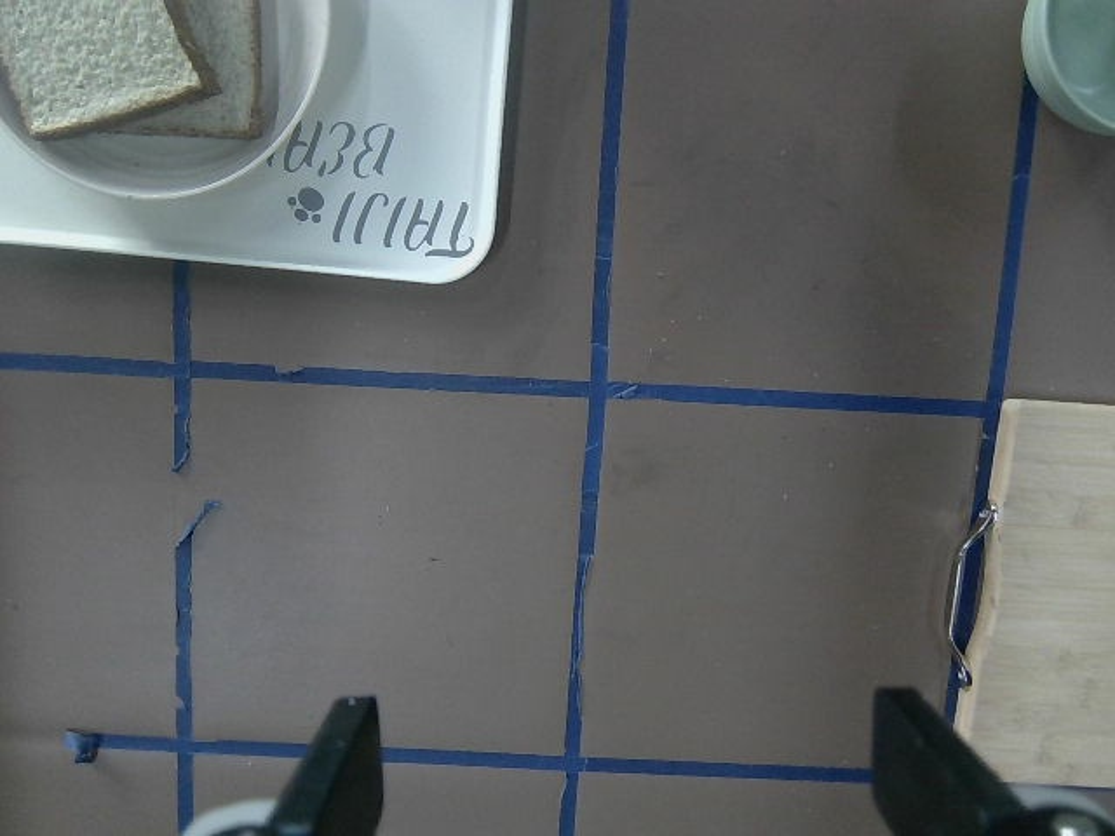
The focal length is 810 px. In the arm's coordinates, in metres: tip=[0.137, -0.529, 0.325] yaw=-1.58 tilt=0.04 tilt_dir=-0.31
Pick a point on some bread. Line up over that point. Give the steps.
Bread: at (98, 61)
Spot straight below the gripper: (577, 472)
Offset right in the image ≈ -0.248 m
Offset up in the image ≈ 0.230 m
Image right, in the arm's axes = (cos(yaw), sin(yaw)) = (cos(-1.58), sin(-1.58)) = (-0.009, -1.000)
Image up, in the arm's axes = (-sin(yaw), cos(yaw)) = (1.000, -0.009)
Move = offset right × image right + offset up × image up = -0.248 × (-0.009, -1.000) + 0.230 × (1.000, -0.009) = (0.232, 0.246) m
New position = tip + move = (0.137, -0.529) + (0.232, 0.246) = (0.369, -0.283) m
Distance to move = √(0.232² + 0.246²) = 0.338 m
Lined up to begin with (within 0.02 m)? 0.338 ≥ 0.02, so no
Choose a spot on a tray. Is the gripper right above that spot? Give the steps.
Tray: at (434, 103)
Spot straight below the gripper: (577, 472)
Offset right in the image ≈ -0.076 m
Offset up in the image ≈ 0.213 m
Image right, in the arm's axes = (cos(yaw), sin(yaw)) = (cos(-1.58), sin(-1.58)) = (-0.009, -1.000)
Image up, in the arm's axes = (-sin(yaw), cos(yaw)) = (1.000, -0.009)
Move = offset right × image right + offset up × image up = -0.076 × (-0.009, -1.000) + 0.213 × (1.000, -0.009) = (0.214, 0.074) m
New position = tip + move = (0.137, -0.529) + (0.214, 0.074) = (0.351, -0.455) m
Distance to move = √(0.214² + 0.074²) = 0.226 m
Lined up (within 0.02 m)? 0.226 ≥ 0.02, so no
